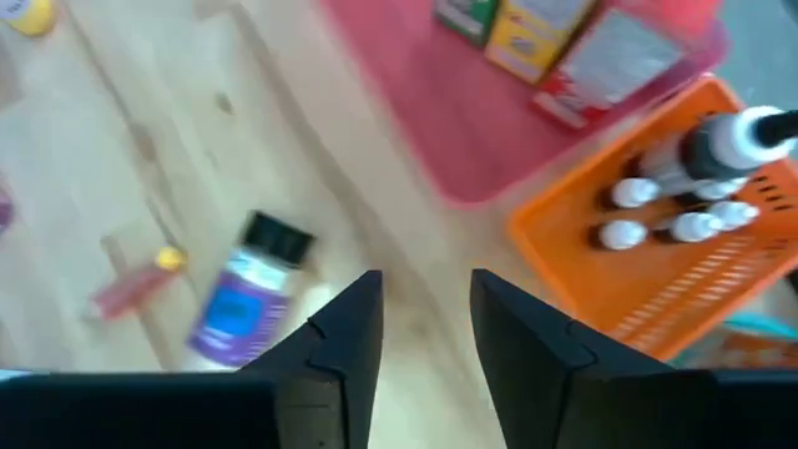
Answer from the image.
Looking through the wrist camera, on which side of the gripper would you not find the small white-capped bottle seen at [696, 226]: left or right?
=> left
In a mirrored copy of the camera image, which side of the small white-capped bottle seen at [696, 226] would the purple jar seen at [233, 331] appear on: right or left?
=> right
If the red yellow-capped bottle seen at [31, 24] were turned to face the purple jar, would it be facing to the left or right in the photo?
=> right
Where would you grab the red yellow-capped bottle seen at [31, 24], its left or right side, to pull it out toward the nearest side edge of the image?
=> left
